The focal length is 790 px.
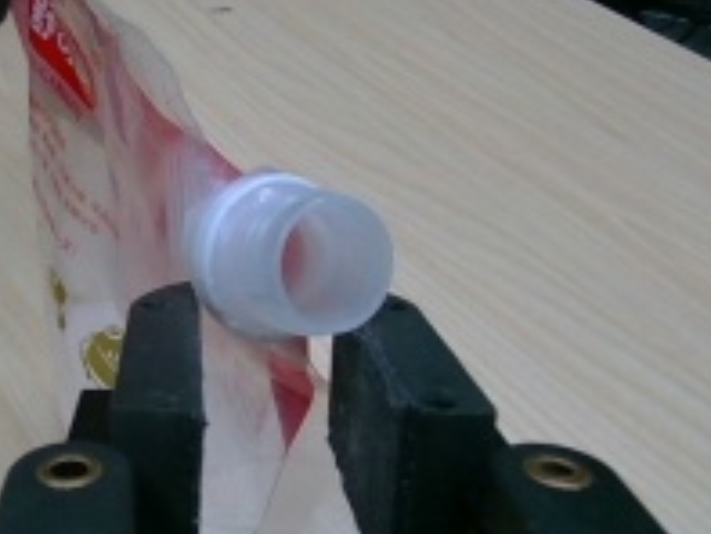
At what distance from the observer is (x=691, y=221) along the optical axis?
0.423 meters

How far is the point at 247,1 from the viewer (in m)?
0.511

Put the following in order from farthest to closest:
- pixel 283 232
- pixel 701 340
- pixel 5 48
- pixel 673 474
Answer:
pixel 5 48 > pixel 701 340 > pixel 673 474 > pixel 283 232

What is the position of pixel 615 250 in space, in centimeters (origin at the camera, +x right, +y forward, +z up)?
(11.9, 40.0, 0.7)

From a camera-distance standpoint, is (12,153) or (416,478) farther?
(12,153)

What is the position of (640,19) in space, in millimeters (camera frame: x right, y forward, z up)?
(569, 1774, 506)

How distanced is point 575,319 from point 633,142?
14.3cm

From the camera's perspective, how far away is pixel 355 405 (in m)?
0.092

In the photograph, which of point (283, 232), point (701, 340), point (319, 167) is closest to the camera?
point (283, 232)

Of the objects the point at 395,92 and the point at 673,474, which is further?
the point at 395,92

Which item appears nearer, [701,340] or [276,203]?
[276,203]

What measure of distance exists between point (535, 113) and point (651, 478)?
0.224 meters

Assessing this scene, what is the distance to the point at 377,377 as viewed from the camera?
8.4 cm

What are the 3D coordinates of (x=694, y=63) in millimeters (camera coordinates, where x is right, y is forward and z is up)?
(200, 529, 123)

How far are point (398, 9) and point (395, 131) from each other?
0.130 m

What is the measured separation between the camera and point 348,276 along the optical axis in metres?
0.080

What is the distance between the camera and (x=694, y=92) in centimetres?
50.5

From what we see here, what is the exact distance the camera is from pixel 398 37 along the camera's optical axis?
504mm

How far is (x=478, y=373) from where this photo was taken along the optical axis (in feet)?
1.097

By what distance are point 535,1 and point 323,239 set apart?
522 millimetres

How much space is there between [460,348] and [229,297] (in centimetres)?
26.8

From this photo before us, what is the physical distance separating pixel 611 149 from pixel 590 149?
0.012m

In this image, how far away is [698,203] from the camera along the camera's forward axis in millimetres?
433
